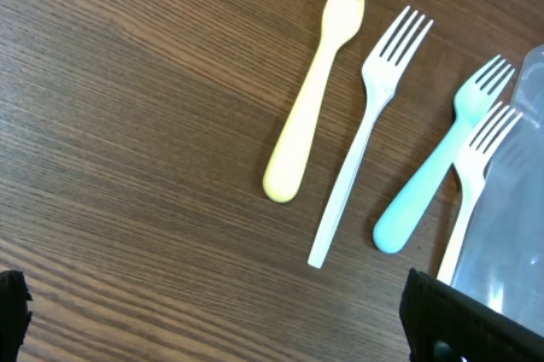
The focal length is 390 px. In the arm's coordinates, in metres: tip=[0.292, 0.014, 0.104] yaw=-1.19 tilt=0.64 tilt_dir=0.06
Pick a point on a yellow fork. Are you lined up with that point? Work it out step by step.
Yellow fork: pixel (309, 91)
Spot straight below the gripper: (164, 246)
Error right in the picture ≈ 0.085 m
Error up in the picture ≈ 0.091 m
Picture right, in the arm's axes = (cos(yaw), sin(yaw)) = (cos(-1.19), sin(-1.19)) = (0.372, -0.928)
Picture up, in the arm's axes = (-sin(yaw), cos(yaw)) = (0.928, 0.372)
Move = error right * picture right + error up * picture up = 0.085 * (0.372, -0.928) + 0.091 * (0.928, 0.372) = (0.116, -0.045) m
Goal = tip + move = (0.292, 0.014) + (0.116, -0.045) = (0.408, -0.031) m
Length of the move = sqrt(0.116^2 + (-0.045)^2) = 0.124 m
Lined up (within 0.02 m)? 0.124 >= 0.02, so no
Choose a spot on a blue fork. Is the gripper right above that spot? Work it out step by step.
Blue fork: pixel (433, 175)
Spot straight below the gripper: (164, 246)
Error right in the picture ≈ 0.170 m
Error up in the picture ≈ 0.042 m
Picture right, in the arm's axes = (cos(yaw), sin(yaw)) = (cos(-1.19), sin(-1.19)) = (0.372, -0.928)
Picture up, in the arm's axes = (-sin(yaw), cos(yaw)) = (0.928, 0.372)
Move = error right * picture right + error up * picture up = 0.170 * (0.372, -0.928) + 0.042 * (0.928, 0.372) = (0.102, -0.142) m
Goal = tip + move = (0.292, 0.014) + (0.102, -0.142) = (0.394, -0.128) m
Length of the move = sqrt(0.102^2 + (-0.142)^2) = 0.175 m
Lined up (within 0.02 m)? 0.175 >= 0.02, so no
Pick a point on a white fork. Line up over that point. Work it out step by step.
White fork: pixel (364, 129)
Spot straight below the gripper: (164, 246)
Error right in the picture ≈ 0.124 m
Error up in the picture ≈ 0.070 m
Picture right, in the arm's axes = (cos(yaw), sin(yaw)) = (cos(-1.19), sin(-1.19)) = (0.372, -0.928)
Picture up, in the arm's axes = (-sin(yaw), cos(yaw)) = (0.928, 0.372)
Move = error right * picture right + error up * picture up = 0.124 * (0.372, -0.928) + 0.070 * (0.928, 0.372) = (0.111, -0.089) m
Goal = tip + move = (0.292, 0.014) + (0.111, -0.089) = (0.403, -0.075) m
Length of the move = sqrt(0.111^2 + (-0.089)^2) = 0.142 m
Lined up before moving (within 0.02 m)? 0.142 >= 0.02, so no
